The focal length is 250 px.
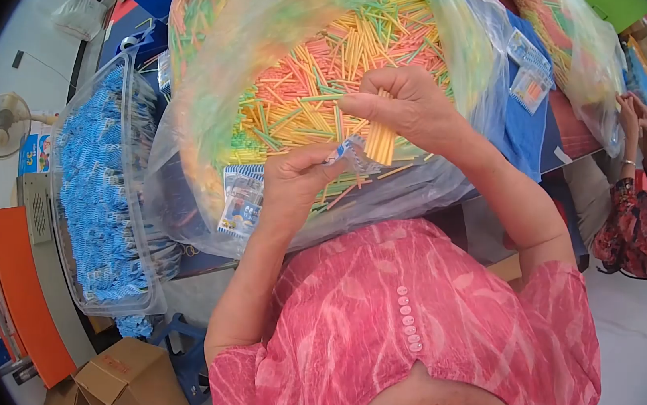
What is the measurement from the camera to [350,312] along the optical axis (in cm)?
22.1

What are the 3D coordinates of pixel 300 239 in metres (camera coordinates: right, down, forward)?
(-0.033, 0.053, 0.350)

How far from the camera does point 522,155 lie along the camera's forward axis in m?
0.34

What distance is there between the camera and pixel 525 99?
0.34 metres

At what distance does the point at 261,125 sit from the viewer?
1.154ft

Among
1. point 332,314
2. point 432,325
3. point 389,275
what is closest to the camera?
point 432,325

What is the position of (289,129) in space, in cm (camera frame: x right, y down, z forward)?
(-5.2, -11.0, 35.7)

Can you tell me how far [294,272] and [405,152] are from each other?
0.811ft

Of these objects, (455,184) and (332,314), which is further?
(455,184)

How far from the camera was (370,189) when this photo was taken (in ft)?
1.22

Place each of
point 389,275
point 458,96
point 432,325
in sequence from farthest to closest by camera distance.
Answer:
point 458,96, point 389,275, point 432,325

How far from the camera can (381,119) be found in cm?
19.0

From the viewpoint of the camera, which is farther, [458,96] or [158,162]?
[458,96]

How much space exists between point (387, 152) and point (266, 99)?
0.22 meters

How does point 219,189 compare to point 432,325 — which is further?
point 219,189

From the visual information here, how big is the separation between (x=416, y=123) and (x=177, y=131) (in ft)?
0.82

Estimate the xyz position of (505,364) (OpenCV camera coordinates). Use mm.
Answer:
(144, 131, 123)

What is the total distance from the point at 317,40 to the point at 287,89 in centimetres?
9.5

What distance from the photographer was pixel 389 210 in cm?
34.8

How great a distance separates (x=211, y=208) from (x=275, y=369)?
263 mm

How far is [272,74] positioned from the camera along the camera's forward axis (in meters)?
0.33

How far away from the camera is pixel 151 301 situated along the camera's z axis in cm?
26.2

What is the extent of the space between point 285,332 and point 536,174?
1.676 ft
